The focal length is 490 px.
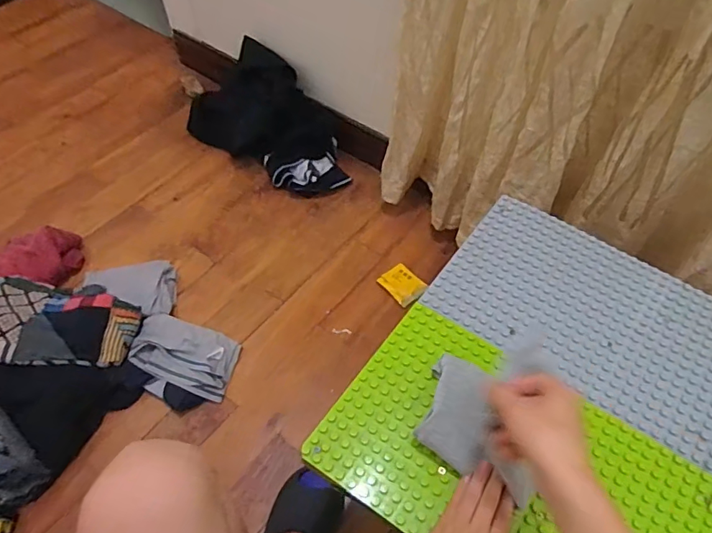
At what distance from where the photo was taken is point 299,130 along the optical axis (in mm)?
1237

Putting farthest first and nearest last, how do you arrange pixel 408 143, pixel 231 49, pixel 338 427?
pixel 231 49, pixel 408 143, pixel 338 427

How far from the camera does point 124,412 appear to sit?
0.868 metres

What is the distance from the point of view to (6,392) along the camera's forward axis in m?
0.772

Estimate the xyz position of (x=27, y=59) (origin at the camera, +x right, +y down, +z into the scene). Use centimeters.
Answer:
(-89.4, -55.2, 144.8)

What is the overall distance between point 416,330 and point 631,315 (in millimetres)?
294

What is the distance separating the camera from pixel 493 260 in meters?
0.707

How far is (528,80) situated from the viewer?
0.775 m

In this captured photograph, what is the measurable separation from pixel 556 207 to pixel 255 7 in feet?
2.568

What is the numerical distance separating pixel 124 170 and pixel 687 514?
1.287 metres

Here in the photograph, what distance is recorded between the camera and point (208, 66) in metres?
1.308

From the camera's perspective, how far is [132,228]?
43.96 inches

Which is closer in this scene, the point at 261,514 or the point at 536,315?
the point at 536,315

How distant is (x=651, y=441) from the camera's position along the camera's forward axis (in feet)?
1.785

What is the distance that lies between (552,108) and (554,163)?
90mm

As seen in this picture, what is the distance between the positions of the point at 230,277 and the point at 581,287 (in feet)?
2.244

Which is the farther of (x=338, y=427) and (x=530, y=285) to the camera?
(x=530, y=285)

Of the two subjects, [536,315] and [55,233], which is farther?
[55,233]

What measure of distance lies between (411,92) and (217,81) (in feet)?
1.886

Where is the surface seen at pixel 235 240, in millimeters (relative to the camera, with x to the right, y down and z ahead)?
(-264, -51, 1117)

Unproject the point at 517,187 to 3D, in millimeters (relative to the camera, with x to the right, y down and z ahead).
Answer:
(286, -134, 880)

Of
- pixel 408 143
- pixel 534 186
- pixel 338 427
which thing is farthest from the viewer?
pixel 408 143

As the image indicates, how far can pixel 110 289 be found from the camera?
100.2 cm
